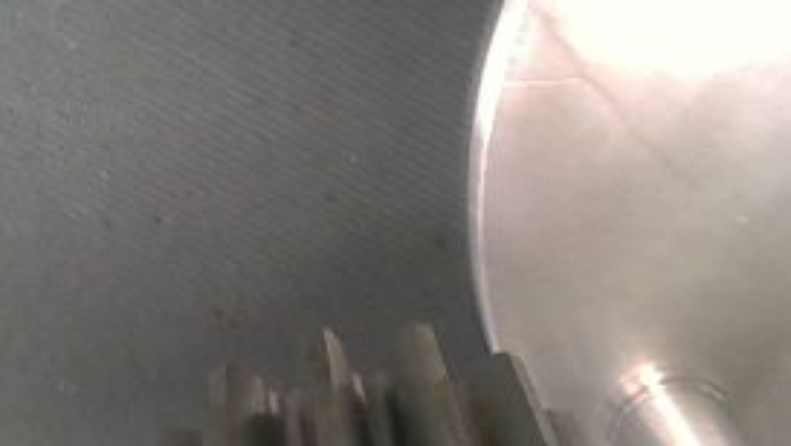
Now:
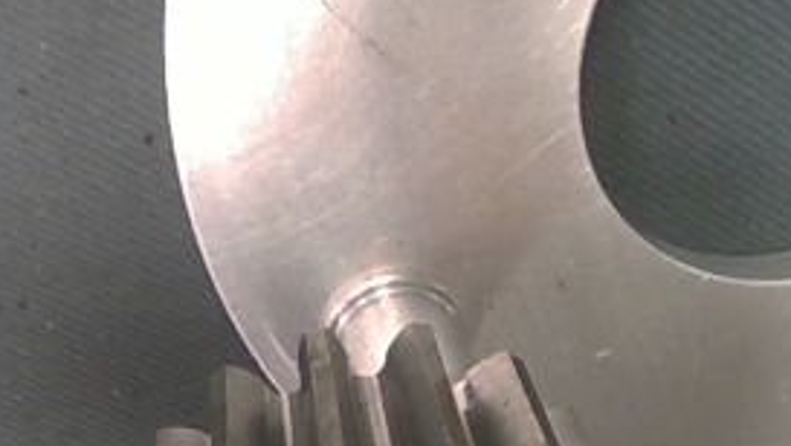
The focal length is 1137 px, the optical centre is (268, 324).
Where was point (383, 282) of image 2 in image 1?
[659, 377]
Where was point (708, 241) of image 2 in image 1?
out of view
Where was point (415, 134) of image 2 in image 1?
[699, 241]
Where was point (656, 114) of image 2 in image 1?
out of view
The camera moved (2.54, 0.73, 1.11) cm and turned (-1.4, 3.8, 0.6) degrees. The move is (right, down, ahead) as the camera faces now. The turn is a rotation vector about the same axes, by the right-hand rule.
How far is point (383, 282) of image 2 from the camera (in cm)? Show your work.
In image 1: (659, 377)
Lens distortion: small
Corrected for the turn = (659, 377) rotated by (1.4, -3.8, -0.6) degrees = (577, 345)
Disparity in x = 577 - 383 = 194 px
Pixels from centre = 577 - 268 = 309 px
Depth = (focal length × move right - pixels from centre × move ahead) / disparity = (1137 × 2.54 - 309 × 1.11) / 194 = (2887.98 - 342.99) / 194 = 2544.99 / 194 = 13.1 cm
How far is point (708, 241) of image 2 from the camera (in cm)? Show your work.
In image 1: out of view, so can't triangulate
Estimated depth ≈ 13.7 cm
